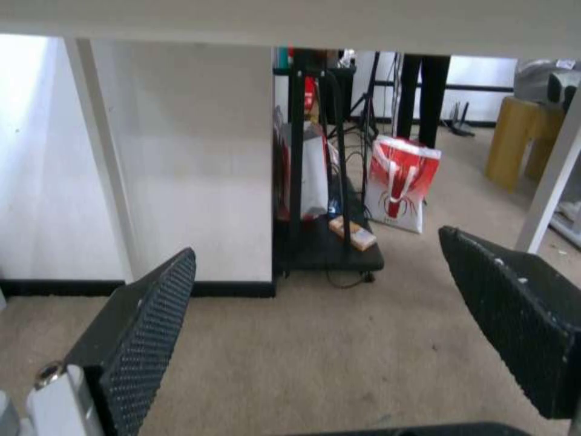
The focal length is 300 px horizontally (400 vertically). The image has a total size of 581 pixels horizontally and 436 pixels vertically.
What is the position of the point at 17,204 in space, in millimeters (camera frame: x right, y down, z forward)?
(-836, -47, 875)

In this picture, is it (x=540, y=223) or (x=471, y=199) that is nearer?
(x=540, y=223)

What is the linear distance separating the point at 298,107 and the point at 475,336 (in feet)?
2.61

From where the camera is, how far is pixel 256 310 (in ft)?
3.25

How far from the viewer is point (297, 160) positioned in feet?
3.27

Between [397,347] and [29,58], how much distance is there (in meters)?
1.17

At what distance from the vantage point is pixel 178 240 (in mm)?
945

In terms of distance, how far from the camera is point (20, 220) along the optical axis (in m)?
0.89

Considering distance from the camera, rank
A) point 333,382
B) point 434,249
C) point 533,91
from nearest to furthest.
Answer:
point 333,382 < point 434,249 < point 533,91

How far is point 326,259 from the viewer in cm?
108.9

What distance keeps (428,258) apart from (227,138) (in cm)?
92.7

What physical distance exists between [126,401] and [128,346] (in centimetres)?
1.0

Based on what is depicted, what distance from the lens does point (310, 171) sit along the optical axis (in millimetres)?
1116

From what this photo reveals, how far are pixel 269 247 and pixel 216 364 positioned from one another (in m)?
0.31

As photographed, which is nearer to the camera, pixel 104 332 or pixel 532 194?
pixel 104 332

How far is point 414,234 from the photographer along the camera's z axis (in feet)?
4.57

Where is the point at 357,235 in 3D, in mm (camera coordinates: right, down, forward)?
(253, 31, 1167)

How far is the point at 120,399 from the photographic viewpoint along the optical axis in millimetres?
71

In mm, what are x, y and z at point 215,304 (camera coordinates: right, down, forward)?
(-266, 205, 1001)

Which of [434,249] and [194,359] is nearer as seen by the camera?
[194,359]

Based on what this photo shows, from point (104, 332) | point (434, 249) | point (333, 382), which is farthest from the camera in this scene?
point (434, 249)

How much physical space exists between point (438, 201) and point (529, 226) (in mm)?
792

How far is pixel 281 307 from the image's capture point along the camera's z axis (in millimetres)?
1011
